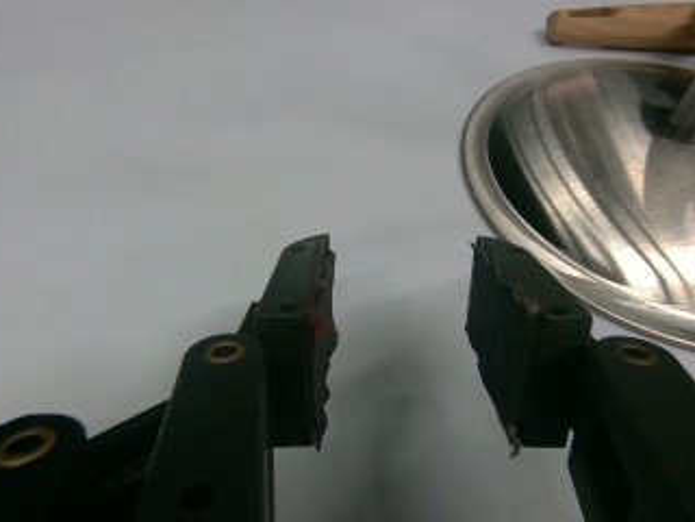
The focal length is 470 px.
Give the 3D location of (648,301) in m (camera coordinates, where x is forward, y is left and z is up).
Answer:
(0.132, -0.086, -0.011)

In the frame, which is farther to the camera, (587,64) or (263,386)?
(587,64)

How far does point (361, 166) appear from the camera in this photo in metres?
0.172

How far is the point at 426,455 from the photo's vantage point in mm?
110

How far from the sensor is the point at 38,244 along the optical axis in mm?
151

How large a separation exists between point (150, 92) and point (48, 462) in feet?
0.610

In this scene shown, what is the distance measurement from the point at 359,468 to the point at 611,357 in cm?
6.5

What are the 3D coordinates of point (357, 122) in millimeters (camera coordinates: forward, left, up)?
(188, -4, 55)

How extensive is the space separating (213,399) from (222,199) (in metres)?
0.114

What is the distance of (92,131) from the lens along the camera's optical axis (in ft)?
0.611

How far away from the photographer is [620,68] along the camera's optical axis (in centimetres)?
20.0

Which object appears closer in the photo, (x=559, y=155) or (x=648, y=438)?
(x=648, y=438)

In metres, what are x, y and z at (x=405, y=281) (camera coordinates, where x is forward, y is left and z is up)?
(0.141, -0.017, -0.006)

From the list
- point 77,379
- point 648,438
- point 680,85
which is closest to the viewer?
point 648,438

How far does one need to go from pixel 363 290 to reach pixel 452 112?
9.6 cm

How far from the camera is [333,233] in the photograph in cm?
15.2

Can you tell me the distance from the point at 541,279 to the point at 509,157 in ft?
0.331

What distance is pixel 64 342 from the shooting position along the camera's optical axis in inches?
5.09

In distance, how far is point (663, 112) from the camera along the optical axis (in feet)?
0.584

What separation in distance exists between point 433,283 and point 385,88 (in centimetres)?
10.4

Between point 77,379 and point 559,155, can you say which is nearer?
point 77,379

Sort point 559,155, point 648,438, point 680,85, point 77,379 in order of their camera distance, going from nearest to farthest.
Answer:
point 648,438
point 77,379
point 559,155
point 680,85

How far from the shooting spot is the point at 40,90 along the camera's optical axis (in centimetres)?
20.4
